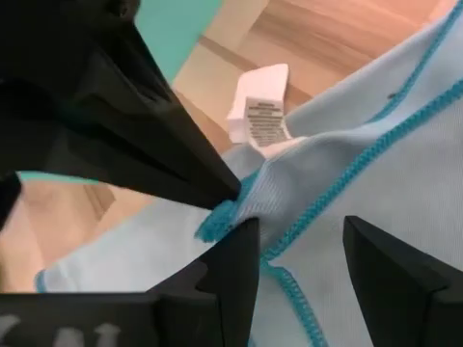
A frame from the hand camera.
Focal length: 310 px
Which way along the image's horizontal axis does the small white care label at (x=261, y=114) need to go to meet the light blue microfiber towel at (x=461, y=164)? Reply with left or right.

right

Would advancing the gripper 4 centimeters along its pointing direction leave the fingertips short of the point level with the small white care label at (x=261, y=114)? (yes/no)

yes

